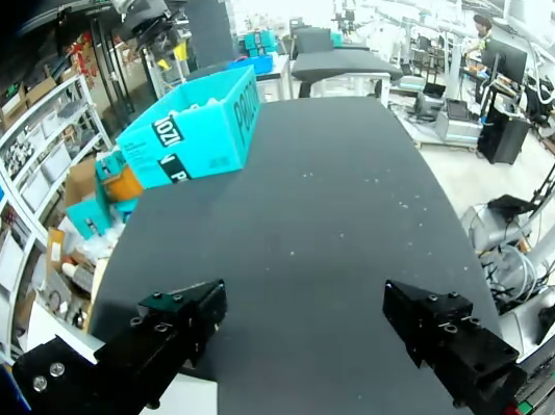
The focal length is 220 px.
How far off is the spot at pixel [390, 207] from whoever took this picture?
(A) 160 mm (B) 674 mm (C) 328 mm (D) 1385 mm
C
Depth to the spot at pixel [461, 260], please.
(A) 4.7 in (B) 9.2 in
B
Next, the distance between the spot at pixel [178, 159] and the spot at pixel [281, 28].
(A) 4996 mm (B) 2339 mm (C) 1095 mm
A
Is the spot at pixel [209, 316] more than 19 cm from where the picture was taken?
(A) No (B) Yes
A
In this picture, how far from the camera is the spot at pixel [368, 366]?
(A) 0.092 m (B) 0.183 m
B
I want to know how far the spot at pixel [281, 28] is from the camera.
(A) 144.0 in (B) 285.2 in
A
